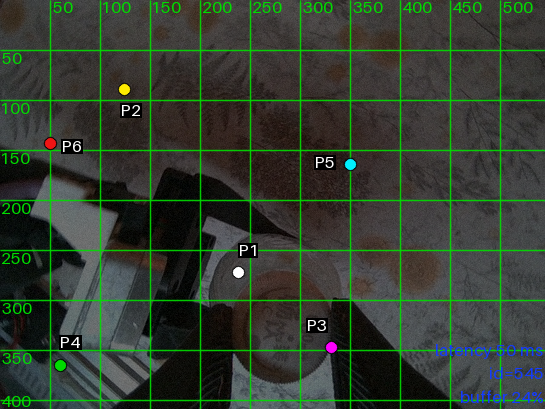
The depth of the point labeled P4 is 0.410 m.
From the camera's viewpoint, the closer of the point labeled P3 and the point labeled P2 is the point labeled P3.
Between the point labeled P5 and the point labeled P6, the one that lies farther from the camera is the point labeled P6.
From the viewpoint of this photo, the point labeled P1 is 0.138 m away.
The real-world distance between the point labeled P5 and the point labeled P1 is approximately 0.231 m.
